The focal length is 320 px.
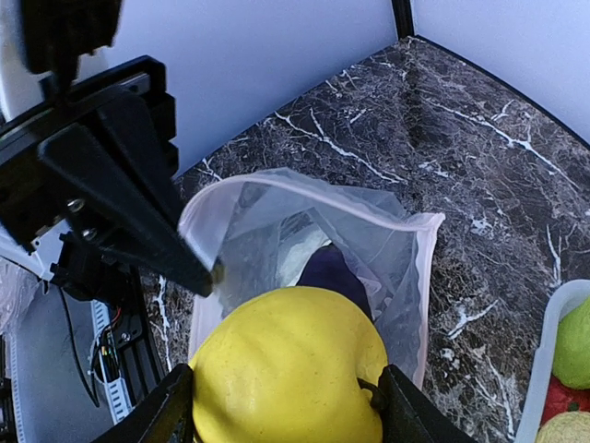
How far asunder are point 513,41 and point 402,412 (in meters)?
0.567

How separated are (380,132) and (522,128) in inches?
9.09

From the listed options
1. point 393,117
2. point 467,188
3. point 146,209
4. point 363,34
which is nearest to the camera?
point 146,209

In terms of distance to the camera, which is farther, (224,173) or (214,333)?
(224,173)

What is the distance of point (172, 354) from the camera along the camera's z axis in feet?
1.301

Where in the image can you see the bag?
[396,267]

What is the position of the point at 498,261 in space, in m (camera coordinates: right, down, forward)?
(0.247, 0.046, 0.310)

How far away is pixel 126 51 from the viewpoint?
1.323 ft

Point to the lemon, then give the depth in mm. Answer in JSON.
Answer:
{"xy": [286, 369], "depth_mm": 77}

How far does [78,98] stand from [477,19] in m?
0.599

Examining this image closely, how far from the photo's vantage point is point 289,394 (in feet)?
0.242

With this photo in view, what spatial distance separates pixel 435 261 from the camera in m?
0.340

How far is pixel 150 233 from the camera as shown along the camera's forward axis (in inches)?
3.86

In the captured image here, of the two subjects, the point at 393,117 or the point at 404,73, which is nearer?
the point at 393,117

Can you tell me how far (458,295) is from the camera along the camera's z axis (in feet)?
1.022

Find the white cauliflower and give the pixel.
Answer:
(300,254)

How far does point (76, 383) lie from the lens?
42.3cm

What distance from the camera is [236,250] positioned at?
0.114 m

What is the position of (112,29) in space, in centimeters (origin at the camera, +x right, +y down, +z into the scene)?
(-5.7, -6.3, 7.9)

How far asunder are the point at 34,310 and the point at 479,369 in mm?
851
